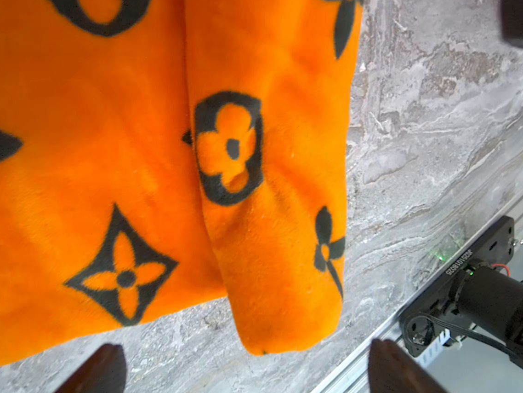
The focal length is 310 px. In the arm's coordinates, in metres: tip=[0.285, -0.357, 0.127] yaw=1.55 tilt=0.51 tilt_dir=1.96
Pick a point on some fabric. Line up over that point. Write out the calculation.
Fabric: at (84, 63)
Where the gripper would land: (174, 222)
Gap right in the picture ≈ -0.036 m
Gap up in the picture ≈ 0.080 m
Picture right, in the arm's axes = (cos(yaw), sin(yaw)) = (cos(1.55), sin(1.55)) = (0.021, 1.000)
Picture up, in the arm's axes = (-sin(yaw), cos(yaw)) = (-1.000, 0.021)
Move = gap right × picture right + gap up × picture up = -0.036 × (0.021, 1.000) + 0.080 × (-1.000, 0.021) = (-0.081, -0.034) m
New position = tip + move = (0.285, -0.357) + (-0.081, -0.034) = (0.204, -0.391) m
Distance to move = √((-0.081)² + (-0.034)²) = 0.088 m
Already lined up (within 0.02 m)? 0.088 ≥ 0.02, so no
